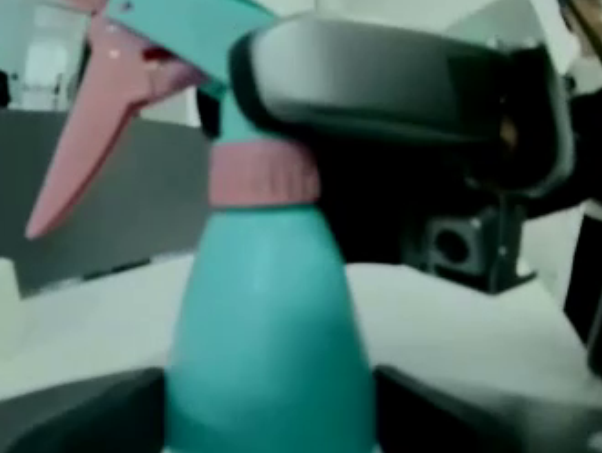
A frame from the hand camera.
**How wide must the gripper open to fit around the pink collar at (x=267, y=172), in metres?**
approx. 0.021 metres

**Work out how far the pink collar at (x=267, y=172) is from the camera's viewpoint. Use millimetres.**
approx. 81 millimetres

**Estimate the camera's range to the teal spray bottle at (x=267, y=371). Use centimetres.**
approx. 5.5 centimetres

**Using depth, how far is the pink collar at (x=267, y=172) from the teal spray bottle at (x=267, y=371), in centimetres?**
approx. 5.4 centimetres

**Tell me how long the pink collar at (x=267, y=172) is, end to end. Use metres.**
approx. 0.036 metres

